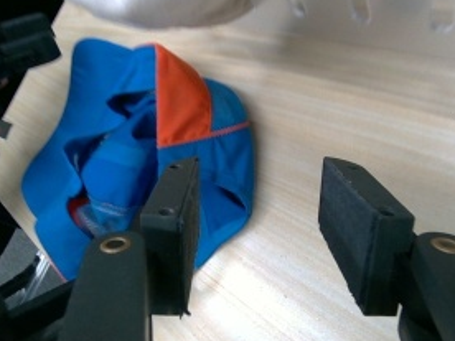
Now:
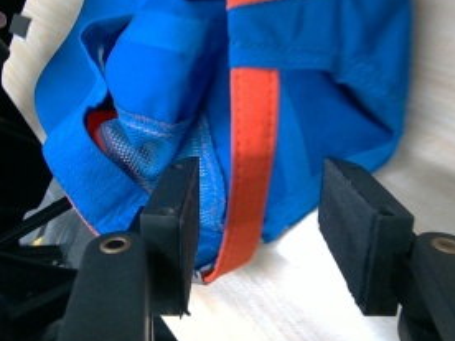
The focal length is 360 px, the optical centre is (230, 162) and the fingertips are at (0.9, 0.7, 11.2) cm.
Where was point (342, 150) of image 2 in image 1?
[221, 221]
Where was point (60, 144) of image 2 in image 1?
[48, 222]
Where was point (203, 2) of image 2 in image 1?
[145, 139]
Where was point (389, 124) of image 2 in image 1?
[244, 205]
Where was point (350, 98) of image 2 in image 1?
[224, 192]
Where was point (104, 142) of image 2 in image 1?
[79, 220]
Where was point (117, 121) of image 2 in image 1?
[90, 206]
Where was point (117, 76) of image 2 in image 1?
[92, 178]
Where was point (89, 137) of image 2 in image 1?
[70, 217]
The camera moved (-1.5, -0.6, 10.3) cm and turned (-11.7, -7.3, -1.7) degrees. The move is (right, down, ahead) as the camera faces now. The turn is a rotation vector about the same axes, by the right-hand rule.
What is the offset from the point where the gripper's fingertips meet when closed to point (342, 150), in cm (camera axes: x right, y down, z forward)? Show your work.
Match in image 1: (221, 221)
Lens distortion: small
Without the rotation = (221, 221) rotated by (11.7, 7.3, 1.7) degrees = (266, 147)
Shift in x = 266 - 342 = -76 px
Pixels from centre = 266 - 230 = 36 px
Depth = (focal length × move right - pixels from centre × move ahead) / shift = (360 × (-1.5) - 36 × 10.3) / (-76) = (-540 - 370.8) / (-76) = -910.8 / (-76) = 12.0 cm
Right of the camera = (x - centre x) × depth / focal length = (342 - 230) × 12.0 / 360 = 3.7 cm
Down from the camera = (y - centre y) × depth / focal length = (150 - 162) × 12.0 / 360 = -0.4 cm
Offset = (right, down, depth) - fingertips = (3.7, -0.4, 12.0) - (0.9, 0.7, 11.2) = (2.8, -1.1, 0.8) cm
Between the fingers? maybe
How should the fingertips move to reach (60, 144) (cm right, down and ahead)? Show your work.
Match in image 1: (48, 222)
Lens distortion: small
Without the rotation = (48, 222) rotated by (11.7, 7.3, 1.7) degrees = (104, 142)
Shift in x = 104 - 60 = 44 px
Pixels from centre = 104 - 230 = -126 px
Depth = (focal length × move right - pixels from centre × move ahead) / shift = (360 × (-1.5) - (-126) × 10.3) / 44 = (-540 - (-1297.8)) / 44 = 757.8 / 44 = 17.2 cm
Right of the camera = (x - centre x) × depth / focal length = (60 - 230) × 17.2 / 360 = -8.1 cm
Down from the camera = (y - centre y) × depth / focal length = (144 - 162) × 17.2 / 360 = -0.9 cm
Offset = (right, down, depth) - fingertips = (-8.1, -0.9, 17.2) - (0.9, 0.7, 11.2) = (-9.0, -1.6, 6.0) cm
Between the fingers? no
